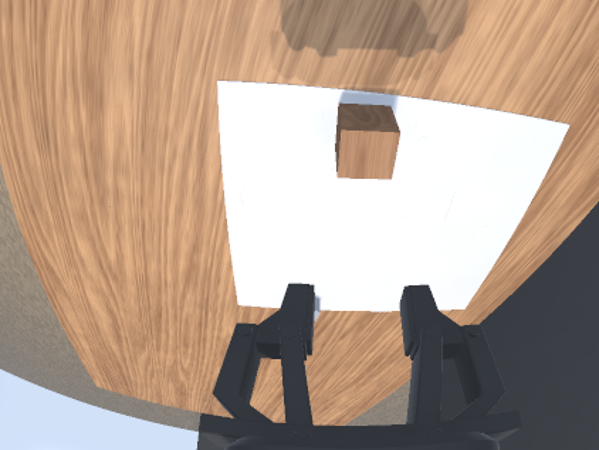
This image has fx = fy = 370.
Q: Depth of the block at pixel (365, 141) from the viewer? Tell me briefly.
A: The depth is 21.0 cm.
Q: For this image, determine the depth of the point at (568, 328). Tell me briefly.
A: I'd estimate 51.4 cm.
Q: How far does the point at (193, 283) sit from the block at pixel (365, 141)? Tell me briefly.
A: Somewhere around 25.3 cm.
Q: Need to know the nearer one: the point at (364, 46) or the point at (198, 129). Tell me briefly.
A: The point at (364, 46) is closer to the camera.
